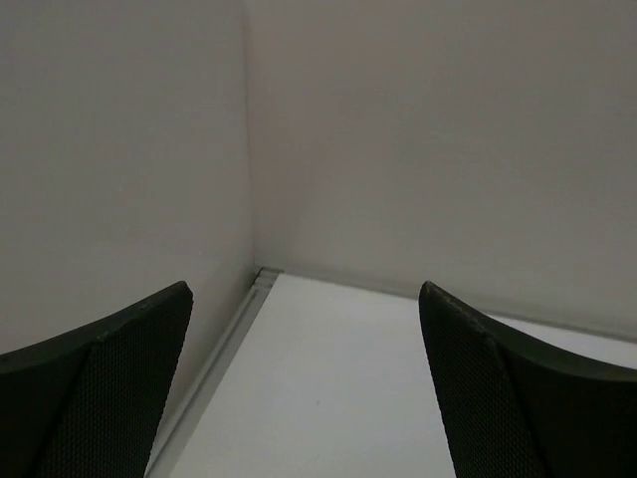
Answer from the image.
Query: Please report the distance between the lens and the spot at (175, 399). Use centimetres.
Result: 57.4 cm
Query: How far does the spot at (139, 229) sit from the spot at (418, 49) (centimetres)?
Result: 45.6 cm
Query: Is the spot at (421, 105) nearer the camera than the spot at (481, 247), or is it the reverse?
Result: the spot at (421, 105)
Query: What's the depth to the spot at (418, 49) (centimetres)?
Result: 56.3 cm
